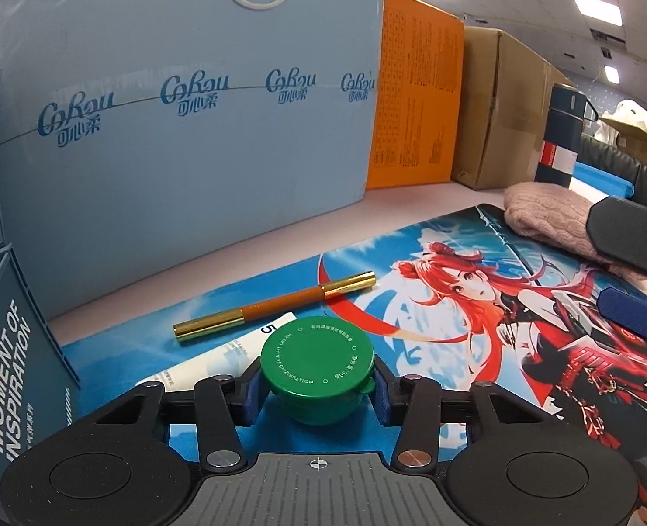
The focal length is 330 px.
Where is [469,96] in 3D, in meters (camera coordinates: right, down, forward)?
(0.230, -0.267, 0.433)

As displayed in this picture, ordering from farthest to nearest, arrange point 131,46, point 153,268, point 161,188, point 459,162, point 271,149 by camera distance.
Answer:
point 459,162, point 271,149, point 153,268, point 161,188, point 131,46

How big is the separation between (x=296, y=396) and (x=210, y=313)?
4.57 inches

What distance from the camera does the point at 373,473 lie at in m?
0.06

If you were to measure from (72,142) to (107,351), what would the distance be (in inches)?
5.31

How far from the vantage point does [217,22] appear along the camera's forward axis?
17.8 cm

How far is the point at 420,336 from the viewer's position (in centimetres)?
19.7

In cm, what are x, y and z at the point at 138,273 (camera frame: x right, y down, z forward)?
(-14.6, 0.6, 22.9)

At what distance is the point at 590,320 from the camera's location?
213 mm

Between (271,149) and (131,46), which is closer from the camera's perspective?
(131,46)

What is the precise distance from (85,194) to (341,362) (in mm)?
192

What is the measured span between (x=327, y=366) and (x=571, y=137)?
523 mm

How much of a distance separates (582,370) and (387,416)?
179mm

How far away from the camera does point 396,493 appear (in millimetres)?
50

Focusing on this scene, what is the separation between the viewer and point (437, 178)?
0.49 m

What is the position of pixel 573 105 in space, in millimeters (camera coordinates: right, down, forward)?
(382, -250, 347)

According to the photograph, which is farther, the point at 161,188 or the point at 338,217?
the point at 338,217

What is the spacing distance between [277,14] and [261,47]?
0.111ft

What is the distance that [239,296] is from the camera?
0.724ft

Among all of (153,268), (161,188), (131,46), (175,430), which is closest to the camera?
(175,430)

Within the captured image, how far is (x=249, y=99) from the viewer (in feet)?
0.75

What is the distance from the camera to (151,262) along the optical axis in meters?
0.23

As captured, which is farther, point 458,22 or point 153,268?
point 458,22
